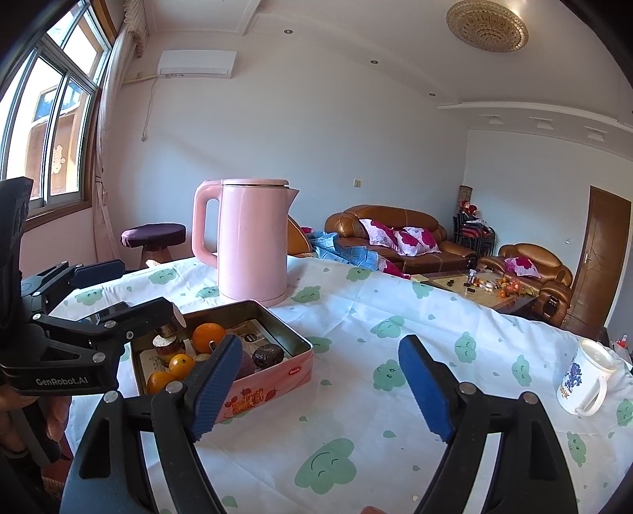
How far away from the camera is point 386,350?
13.59 inches

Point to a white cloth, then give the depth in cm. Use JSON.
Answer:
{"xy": [356, 316], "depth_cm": 43.2}

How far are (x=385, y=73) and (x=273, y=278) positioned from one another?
3.57 m

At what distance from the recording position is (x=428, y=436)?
0.19 m

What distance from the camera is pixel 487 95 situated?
85.60 inches

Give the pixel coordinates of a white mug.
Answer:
(586, 380)

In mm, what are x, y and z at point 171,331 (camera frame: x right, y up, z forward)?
(-174, -70, 243)

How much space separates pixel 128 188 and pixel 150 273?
84.32 inches

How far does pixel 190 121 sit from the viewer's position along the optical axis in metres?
1.80

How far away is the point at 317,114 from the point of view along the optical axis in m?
2.37

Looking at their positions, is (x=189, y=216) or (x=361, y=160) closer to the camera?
(x=189, y=216)

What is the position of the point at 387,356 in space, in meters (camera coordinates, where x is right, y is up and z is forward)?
(0.099, -0.123, 0.331)

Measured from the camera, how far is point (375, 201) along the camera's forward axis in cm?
310.6

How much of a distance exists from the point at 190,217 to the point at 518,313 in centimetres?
304.9

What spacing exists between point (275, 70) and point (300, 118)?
67.3 centimetres

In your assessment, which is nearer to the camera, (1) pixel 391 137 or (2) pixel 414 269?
(2) pixel 414 269

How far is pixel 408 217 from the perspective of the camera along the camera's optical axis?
309.0 cm

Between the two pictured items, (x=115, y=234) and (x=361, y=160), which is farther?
(x=361, y=160)

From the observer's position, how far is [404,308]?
423mm
